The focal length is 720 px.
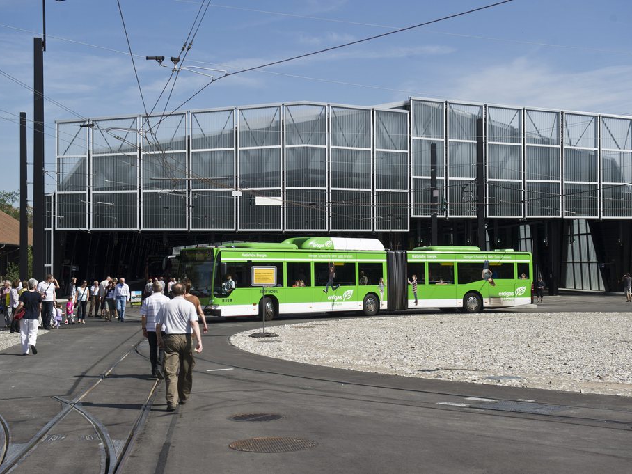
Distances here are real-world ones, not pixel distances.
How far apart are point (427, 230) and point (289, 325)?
125 feet

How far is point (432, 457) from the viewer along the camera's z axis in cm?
675

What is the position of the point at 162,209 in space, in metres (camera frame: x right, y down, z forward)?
(-10.52, -1.86, 49.61)

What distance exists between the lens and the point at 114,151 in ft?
166

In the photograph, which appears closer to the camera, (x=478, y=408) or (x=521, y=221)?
(x=478, y=408)

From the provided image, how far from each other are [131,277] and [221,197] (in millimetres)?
31515

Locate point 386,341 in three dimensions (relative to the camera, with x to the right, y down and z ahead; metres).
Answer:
(1.96, 2.89, 20.08)

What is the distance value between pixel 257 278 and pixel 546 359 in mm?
12387

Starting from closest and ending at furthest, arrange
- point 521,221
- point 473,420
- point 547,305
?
point 473,420, point 547,305, point 521,221

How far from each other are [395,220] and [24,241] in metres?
30.1

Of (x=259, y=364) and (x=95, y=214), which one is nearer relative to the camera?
(x=259, y=364)

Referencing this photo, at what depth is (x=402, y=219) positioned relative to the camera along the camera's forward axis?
5135 centimetres

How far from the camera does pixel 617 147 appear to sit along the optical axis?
5577cm

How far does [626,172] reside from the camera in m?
55.8

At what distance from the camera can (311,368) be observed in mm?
14172

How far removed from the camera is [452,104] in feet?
171

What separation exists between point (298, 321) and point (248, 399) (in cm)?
1852

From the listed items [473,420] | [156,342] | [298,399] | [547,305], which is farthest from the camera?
[547,305]

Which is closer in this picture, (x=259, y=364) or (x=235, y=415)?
(x=235, y=415)

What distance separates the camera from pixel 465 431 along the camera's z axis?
7.95 metres

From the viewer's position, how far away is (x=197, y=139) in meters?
49.9

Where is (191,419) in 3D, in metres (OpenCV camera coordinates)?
(-1.52, 2.22, 8.80)

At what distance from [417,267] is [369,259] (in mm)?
2646
